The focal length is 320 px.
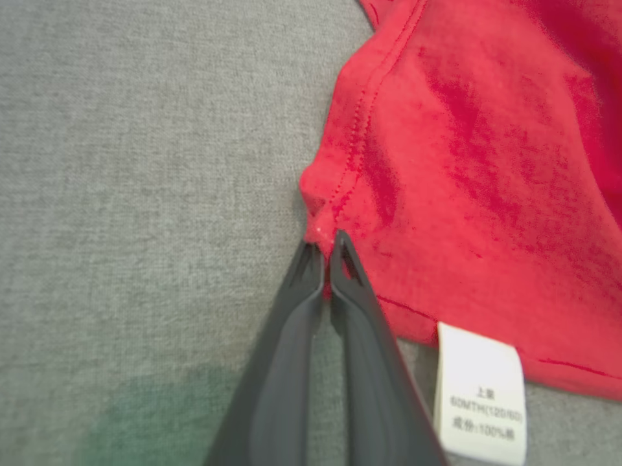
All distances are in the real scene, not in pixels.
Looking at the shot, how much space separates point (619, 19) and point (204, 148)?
6.30 inches

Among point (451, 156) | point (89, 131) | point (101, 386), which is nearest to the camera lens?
point (101, 386)

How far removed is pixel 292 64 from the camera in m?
0.136

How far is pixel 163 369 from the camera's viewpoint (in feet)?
0.259

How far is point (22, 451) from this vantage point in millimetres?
66

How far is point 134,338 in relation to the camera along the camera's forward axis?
0.262 feet

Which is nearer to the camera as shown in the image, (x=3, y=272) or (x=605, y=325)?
(x=3, y=272)

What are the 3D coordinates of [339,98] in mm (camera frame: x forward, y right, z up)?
(126, 11, 55)

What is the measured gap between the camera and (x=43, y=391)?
0.233 ft

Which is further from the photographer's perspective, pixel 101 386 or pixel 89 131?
pixel 89 131

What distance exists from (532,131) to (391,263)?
76mm

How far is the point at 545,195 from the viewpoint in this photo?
0.114m

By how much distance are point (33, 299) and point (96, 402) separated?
3.0cm

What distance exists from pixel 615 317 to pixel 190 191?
157mm

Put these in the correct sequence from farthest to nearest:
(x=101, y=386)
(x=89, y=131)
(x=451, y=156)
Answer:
(x=451, y=156) > (x=89, y=131) > (x=101, y=386)

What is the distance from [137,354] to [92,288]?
0.021 metres

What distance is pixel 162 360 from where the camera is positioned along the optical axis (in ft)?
0.262

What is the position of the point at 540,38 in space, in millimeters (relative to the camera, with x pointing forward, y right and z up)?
(126, 97, 82)

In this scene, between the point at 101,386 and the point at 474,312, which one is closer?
the point at 101,386

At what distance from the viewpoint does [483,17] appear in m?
0.132

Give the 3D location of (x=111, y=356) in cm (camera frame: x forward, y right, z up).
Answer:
(7.7, -4.9, -3.0)

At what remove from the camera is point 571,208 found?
112 mm

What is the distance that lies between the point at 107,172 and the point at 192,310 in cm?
5.0
